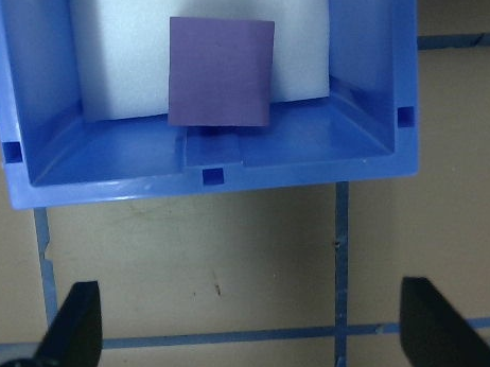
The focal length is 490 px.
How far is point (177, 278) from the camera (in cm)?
41.0
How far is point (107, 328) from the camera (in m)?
0.419
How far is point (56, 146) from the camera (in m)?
0.285
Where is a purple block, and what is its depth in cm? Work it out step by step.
Pixel: (221, 71)
Edge pixels: (220, 126), (222, 19)
Size in the image = √((222 - 220)² + (126 - 19)²) = 107 px
Real size ≈ 6.1 cm
Distance = focal length × real size / size in the image = 490 × 6.1 / 107 = 27.9 cm
